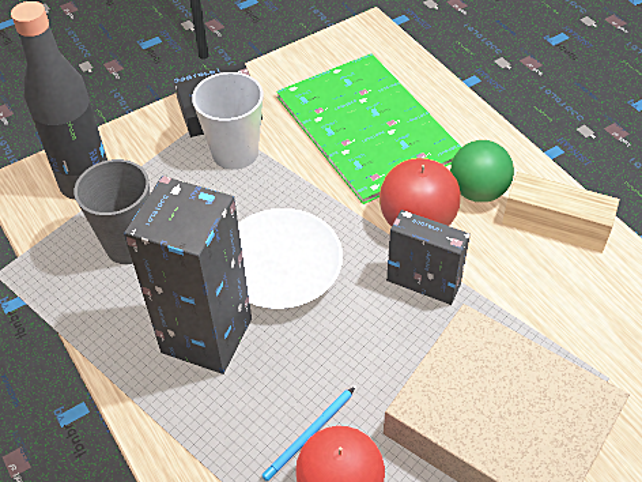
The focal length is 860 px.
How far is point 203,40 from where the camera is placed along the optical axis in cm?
225.7

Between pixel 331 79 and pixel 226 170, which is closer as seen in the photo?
pixel 226 170

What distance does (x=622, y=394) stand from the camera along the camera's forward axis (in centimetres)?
73.9

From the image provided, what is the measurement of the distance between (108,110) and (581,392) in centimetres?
170.1

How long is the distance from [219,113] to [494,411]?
45.3 centimetres

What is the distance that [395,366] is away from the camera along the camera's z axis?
809mm

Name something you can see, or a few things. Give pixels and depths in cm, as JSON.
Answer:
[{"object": "ball", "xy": [482, 170], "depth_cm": 88.2}, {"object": "pen", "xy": [306, 435], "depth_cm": 76.0}, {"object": "box", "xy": [426, 256], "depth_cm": 80.9}]

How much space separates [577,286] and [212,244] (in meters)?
0.39

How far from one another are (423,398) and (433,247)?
0.460 feet

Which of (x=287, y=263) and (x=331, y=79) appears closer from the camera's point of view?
(x=287, y=263)

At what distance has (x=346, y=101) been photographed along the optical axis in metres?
1.02

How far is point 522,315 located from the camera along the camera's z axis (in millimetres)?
843

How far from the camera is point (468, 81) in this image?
2233mm

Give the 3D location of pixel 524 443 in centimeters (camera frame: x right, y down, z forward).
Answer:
(16.7, 16.6, 71.3)

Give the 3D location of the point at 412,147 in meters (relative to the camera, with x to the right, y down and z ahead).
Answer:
(0.104, -0.105, 0.970)

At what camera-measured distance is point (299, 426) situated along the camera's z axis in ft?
2.54

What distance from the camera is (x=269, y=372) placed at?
0.81 meters
